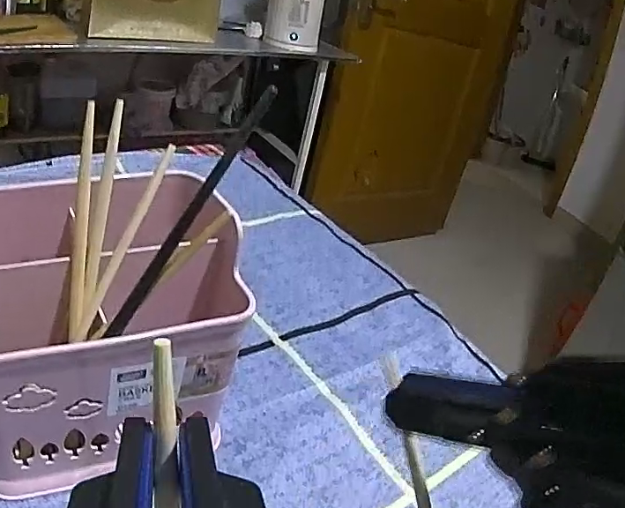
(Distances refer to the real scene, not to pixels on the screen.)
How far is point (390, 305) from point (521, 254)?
2.20 m

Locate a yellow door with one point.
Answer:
(432, 3)

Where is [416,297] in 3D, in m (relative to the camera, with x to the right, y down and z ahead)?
(0.101, 0.040, 0.515)

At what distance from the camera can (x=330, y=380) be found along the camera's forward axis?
1.273ft

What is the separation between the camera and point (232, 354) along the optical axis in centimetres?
27.1

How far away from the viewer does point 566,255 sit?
2639 mm

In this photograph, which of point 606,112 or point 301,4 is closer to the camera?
point 301,4

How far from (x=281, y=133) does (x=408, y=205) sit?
0.69 meters

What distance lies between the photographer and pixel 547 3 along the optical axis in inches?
132.69

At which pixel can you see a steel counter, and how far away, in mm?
(115, 48), 1040 mm

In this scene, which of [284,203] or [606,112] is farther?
[606,112]

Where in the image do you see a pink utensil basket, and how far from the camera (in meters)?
[106, 374], 0.229 meters

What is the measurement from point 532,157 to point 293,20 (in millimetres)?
3232

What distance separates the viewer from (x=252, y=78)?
172.4cm

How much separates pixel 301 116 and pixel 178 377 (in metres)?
1.35

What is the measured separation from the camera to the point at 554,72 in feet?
12.29

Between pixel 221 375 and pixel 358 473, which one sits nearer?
pixel 221 375

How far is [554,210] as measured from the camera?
122.41 inches

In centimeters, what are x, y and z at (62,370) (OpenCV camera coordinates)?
(-10.8, 5.1, 21.3)

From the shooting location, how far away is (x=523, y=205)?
3.06 metres
